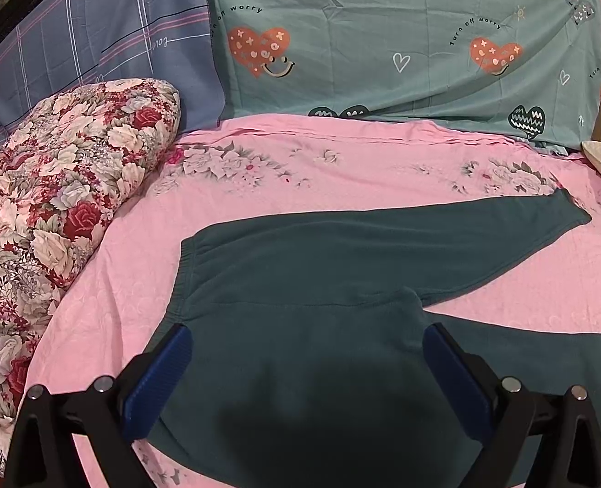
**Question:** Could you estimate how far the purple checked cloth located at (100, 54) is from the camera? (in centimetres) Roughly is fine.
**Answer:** 51 cm

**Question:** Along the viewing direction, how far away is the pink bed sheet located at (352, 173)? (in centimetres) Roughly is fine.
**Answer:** 46 cm

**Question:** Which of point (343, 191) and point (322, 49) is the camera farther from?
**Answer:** point (322, 49)

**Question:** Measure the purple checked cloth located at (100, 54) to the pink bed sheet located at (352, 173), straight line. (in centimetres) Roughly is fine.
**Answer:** 79 cm

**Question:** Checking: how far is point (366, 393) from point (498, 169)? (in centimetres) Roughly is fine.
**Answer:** 54 cm

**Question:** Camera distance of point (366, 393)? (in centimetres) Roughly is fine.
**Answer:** 19 cm

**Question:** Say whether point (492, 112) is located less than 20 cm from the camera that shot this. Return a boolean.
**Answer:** false

